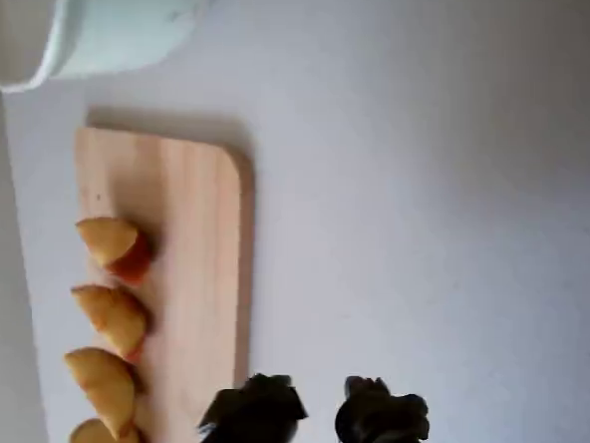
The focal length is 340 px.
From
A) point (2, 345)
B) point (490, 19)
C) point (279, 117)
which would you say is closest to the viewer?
point (490, 19)

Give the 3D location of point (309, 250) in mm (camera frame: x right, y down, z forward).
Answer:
(6, 13, 151)

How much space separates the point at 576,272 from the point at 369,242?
0.060 meters

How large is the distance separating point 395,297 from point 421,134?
58 mm

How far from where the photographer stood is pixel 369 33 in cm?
12.7

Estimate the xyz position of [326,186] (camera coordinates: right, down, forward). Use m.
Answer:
(0.012, -0.014, 0.142)

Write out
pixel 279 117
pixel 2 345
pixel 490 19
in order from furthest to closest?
1. pixel 2 345
2. pixel 279 117
3. pixel 490 19

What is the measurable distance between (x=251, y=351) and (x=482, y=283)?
0.116m

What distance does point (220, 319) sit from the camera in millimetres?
179

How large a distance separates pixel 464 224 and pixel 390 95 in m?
0.049

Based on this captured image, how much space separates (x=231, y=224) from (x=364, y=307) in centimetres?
7.0

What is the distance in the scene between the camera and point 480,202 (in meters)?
0.114

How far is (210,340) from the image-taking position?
18.7 centimetres

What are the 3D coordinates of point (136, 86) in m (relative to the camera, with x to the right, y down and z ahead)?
(-0.091, -0.077, 0.197)

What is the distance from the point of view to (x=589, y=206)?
0.101 metres

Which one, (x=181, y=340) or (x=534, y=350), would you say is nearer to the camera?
(x=534, y=350)

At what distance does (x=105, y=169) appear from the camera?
0.716 ft

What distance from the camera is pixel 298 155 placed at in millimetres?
147

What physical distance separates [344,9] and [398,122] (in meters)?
0.045

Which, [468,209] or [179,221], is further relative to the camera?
[179,221]

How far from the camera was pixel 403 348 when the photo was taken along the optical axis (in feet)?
0.439

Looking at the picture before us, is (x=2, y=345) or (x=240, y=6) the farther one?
(x=2, y=345)

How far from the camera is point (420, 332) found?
0.130 meters
